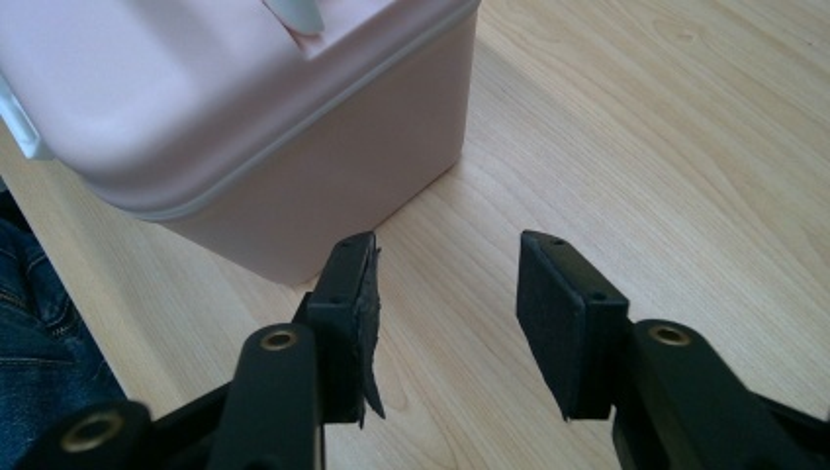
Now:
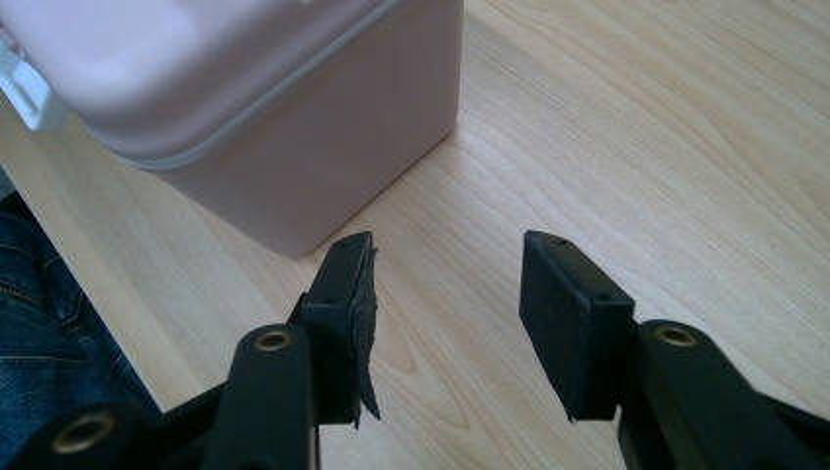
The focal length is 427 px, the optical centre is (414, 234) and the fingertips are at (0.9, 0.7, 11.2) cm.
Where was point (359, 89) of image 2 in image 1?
[363, 133]
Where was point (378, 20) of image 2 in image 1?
[385, 70]
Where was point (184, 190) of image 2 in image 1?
[186, 235]
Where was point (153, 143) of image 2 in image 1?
[154, 197]
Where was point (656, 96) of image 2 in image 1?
[665, 137]
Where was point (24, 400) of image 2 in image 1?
[8, 402]
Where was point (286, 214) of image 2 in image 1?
[284, 250]
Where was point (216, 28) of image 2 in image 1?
[217, 86]
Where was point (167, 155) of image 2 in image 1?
[169, 207]
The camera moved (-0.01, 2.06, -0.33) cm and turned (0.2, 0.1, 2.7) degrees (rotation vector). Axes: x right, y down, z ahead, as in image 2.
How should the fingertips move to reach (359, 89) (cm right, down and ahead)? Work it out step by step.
Match in image 1: (363, 133)
Lens distortion: small
Without the rotation = (363, 133) rotated by (-0.2, -0.1, -2.7) degrees = (358, 137)
Shift in y = 137 - 89 = 48 px
Pixels from centre = 137 - 234 = -97 px
Depth = (focal length × move down - pixels from centre × move ahead) / shift = (427 × 2.06 - (-97) × (-0.33)) / 48 = (879.62 - 32.01) / 48 = 847.61 / 48 = 17.7 cm
Right of the camera = (x - centre x) × depth / focal length = (359 - 414) × 17.7 / 427 = -2.3 cm
Down from the camera = (y - centre y) × depth / focal length = (89 - 234) × 17.7 / 427 = -6.0 cm
Offset = (right, down, depth) - fingertips = (-2.3, -6.0, 17.7) - (0.9, 0.7, 11.2) = (-3.2, -6.7, 6.5) cm
If I closed now, would that point be between the fingertips? no
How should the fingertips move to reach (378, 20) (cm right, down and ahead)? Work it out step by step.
Match in image 1: (385, 70)
Lens distortion: small
Without the rotation = (385, 70) rotated by (-0.2, -0.1, -2.7) degrees = (377, 73)
Shift in y = 73 - 20 = 53 px
Pixels from centre = 73 - 234 = -161 px
Depth = (focal length × move down - pixels from centre × move ahead) / shift = (427 × 2.06 - (-161) × (-0.33)) / 53 = (879.62 - 53.13) / 53 = 826.49 / 53 = 15.6 cm
Right of the camera = (x - centre x) × depth / focal length = (378 - 414) × 15.6 / 427 = -1.3 cm
Down from the camera = (y - centre y) × depth / focal length = (20 - 234) × 15.6 / 427 = -7.8 cm
Offset = (right, down, depth) - fingertips = (-1.3, -7.8, 15.6) - (0.9, 0.7, 11.2) = (-2.2, -8.5, 4.4) cm
If I closed now, would that point be between the fingertips? no
